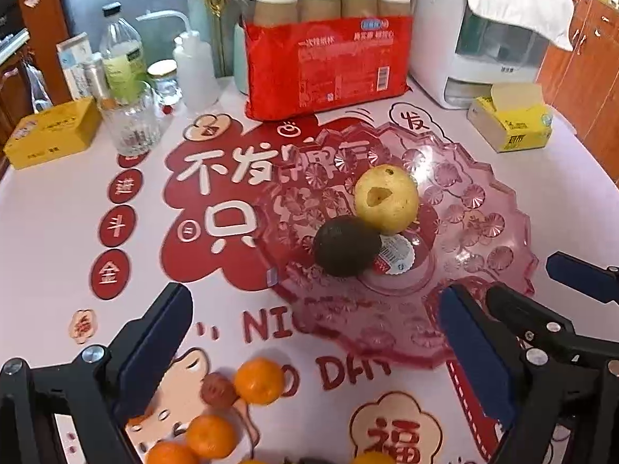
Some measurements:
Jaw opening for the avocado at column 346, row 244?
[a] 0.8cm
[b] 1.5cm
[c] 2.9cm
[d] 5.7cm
d
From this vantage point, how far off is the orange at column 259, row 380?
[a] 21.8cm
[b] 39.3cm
a
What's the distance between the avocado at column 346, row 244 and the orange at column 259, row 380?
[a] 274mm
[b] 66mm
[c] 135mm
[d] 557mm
c
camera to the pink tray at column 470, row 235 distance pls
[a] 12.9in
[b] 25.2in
a
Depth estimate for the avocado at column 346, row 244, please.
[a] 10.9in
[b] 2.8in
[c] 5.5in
a
